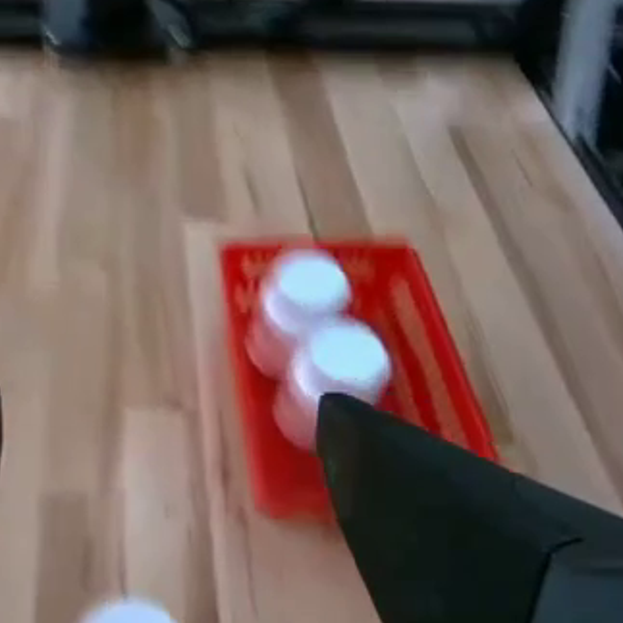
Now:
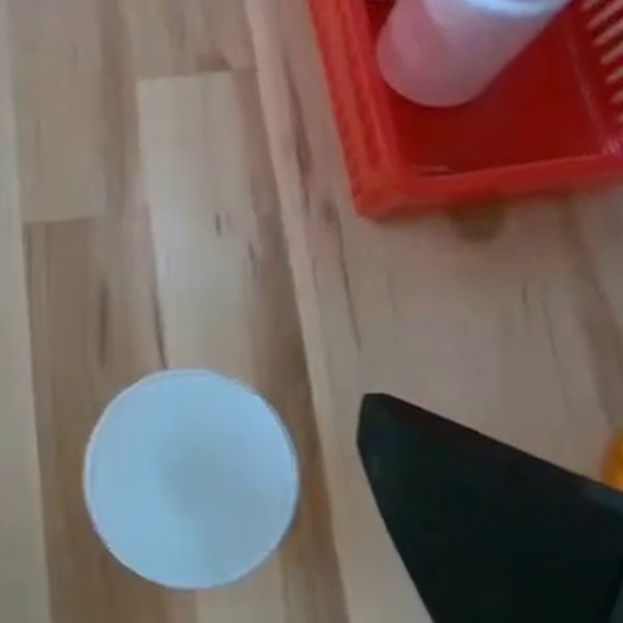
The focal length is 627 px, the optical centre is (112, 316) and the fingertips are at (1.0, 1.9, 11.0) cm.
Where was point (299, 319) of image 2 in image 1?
[216, 590]
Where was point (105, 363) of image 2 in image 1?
[86, 591]
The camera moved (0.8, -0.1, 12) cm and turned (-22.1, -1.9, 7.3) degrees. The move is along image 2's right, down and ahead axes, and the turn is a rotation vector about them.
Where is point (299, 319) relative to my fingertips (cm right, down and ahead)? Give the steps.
In image 1: (216, 590)
Lens distortion: small
Corrected for the turn = (216, 590) rotated by (22.1, 1.9, -7.3) degrees = (245, 319)
Shift in x = 245 − 299 = -54 px
Pixels from centre = 245 − 112 = 133 px
Depth = (focal length × move right − pixels from centre × move ahead) / shift = (627 × 0.8 − 133 × 12) / (-54) = (501.6 − 1596) / (-54) = -1094.4 / (-54) = 20.3 cm
Right of the camera = (x − centre x) × depth / focal length = (299 − 112) × 20.3 / 627 = 6.1 cm
Down from the camera = (y − centre y) × depth / focal length = (319 − 316) × 20.3 / 627 = 0.1 cm
From the fingertips = (right, down, depth) − fingertips = (6.1, 0.1, 20.3) − (1.0, 1.9, 11.0) = (5.1, -1.8, 9.3) cm
Would closing now pinch that exact spot? no
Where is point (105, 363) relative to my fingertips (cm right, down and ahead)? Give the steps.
In image 1: (86, 591)
Lens distortion: small, but the point shifts too little to triangulate reliably
Depth ≈ 20.2 cm
Right of the camera = (x − centre x) × depth / focal length = (105 − 112) × 20.2 / 627 = -0.2 cm
Down from the camera = (y − centre y) × depth / focal length = (363 − 316) × 20.2 / 627 = 1.5 cm
From the fingertips = (right, down, depth) − fingertips = (-0.2, 1.5, 20.2) − (1.0, 1.9, 11.0) = (-1.2, -0.4, 9.2) cm
Would closing now pinch that exact spot? no
